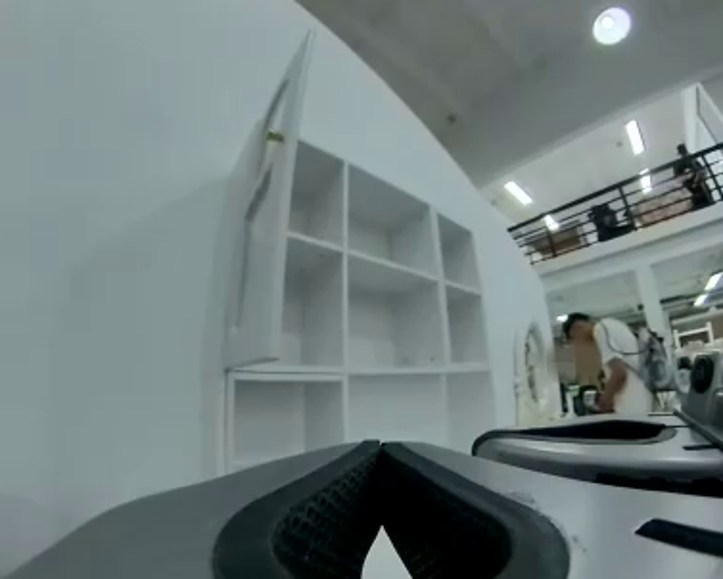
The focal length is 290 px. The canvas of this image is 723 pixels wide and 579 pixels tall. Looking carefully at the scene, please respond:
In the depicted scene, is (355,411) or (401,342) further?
(401,342)

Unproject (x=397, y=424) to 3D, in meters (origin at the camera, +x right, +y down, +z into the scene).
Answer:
(0.135, 0.510, 1.021)

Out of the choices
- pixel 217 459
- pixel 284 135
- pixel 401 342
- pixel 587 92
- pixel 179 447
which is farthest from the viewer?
pixel 587 92

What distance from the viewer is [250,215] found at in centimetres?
54.7

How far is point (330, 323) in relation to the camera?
759mm

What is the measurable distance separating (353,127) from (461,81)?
376.5cm

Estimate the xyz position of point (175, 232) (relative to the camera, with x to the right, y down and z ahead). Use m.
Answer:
(-0.530, -0.164, 0.747)

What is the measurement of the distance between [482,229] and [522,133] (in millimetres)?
2943

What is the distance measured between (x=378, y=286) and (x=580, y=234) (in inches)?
154.80

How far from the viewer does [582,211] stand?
356.2 centimetres

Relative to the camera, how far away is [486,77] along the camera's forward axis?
3680 millimetres

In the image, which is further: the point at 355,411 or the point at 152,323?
the point at 355,411

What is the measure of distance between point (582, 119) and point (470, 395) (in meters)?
4.074

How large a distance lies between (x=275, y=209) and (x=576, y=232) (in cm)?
468.1

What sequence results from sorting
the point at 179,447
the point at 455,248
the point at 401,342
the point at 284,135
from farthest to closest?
the point at 455,248 > the point at 401,342 > the point at 179,447 > the point at 284,135

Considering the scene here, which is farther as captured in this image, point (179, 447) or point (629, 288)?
point (629, 288)

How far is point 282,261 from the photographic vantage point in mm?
328

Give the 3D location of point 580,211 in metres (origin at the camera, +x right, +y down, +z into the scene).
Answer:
(3.270, -1.201, 3.655)

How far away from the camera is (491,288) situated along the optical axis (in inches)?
69.41

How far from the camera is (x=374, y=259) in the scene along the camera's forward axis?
2.742ft

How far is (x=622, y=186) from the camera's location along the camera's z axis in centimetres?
312.5

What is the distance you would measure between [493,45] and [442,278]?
434.7 cm

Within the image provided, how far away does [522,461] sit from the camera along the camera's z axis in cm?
9.8
